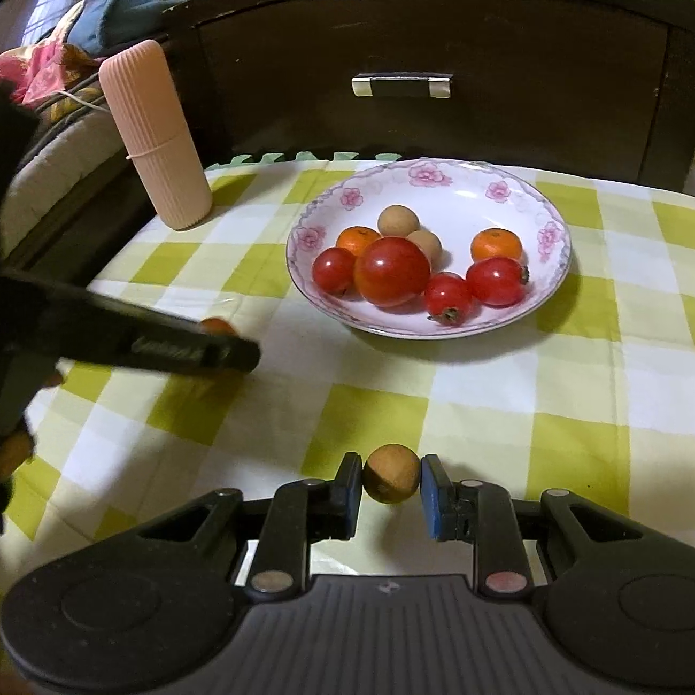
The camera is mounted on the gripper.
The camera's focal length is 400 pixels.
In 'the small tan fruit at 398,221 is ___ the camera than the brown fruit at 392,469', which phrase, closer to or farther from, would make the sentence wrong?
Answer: closer to
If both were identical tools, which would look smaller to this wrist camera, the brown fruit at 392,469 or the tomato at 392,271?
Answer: the tomato
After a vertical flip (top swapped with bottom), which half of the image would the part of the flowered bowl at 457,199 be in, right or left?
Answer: right
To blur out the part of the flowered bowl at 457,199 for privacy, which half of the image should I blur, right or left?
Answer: right
